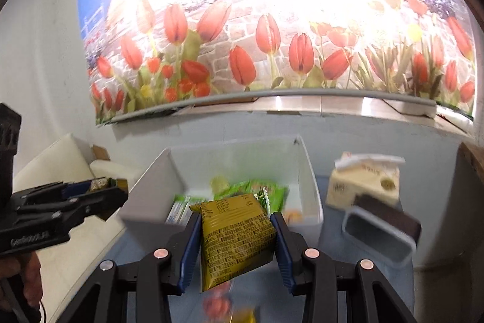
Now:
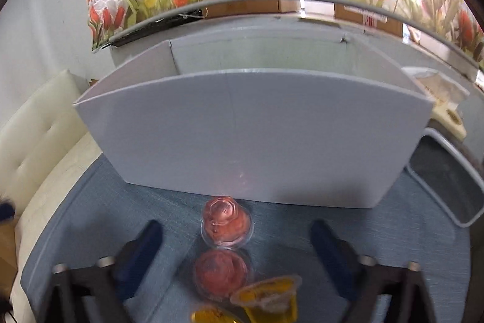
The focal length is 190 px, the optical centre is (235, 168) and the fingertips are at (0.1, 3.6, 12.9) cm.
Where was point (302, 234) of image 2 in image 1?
[262, 286]
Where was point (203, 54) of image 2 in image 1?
[194, 160]
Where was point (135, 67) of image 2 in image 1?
[148, 177]
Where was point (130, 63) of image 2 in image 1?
[145, 175]
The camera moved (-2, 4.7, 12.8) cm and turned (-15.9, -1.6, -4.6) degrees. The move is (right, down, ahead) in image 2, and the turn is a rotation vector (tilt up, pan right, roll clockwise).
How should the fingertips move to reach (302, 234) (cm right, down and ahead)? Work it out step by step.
Match in image 1: (262, 286)
Lens distortion: large, but it has little effect on this depth
Without the rotation = (262, 286) rotated by (15.9, 1.6, 4.6) degrees = (257, 224)
Parallax in x = 257 - 302 = -45 px
Pixels from centre = 257 - 235 = 22 px
Depth = (focal length * move right - pixels from centre * move ahead) / parallax = (190 * (-2) - 22 * 12.8) / (-45) = (-380 - 281.6) / (-45) = -661.6 / (-45) = 14.7 cm
Right of the camera: about 5.7 cm
Down from the camera: about 5.6 cm
Offset = (right, down, depth) - fingertips = (5.7, 5.6, 14.7) - (0.1, 3.6, 12.9) = (5.6, 2.0, 1.8) cm
Would the fingertips close on that exact spot? no
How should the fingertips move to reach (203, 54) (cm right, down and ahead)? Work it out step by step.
Match in image 1: (194, 160)
Lens distortion: too large to triangulate
Depth by eye: about 26.1 cm
Right of the camera: about -5.1 cm
Down from the camera: about -18.2 cm
Offset = (right, down, depth) - fingertips = (-5.1, -18.2, 26.1) - (0.1, 3.6, 12.9) = (-5.2, -21.8, 13.2) cm
Would the fingertips close on that exact spot? no
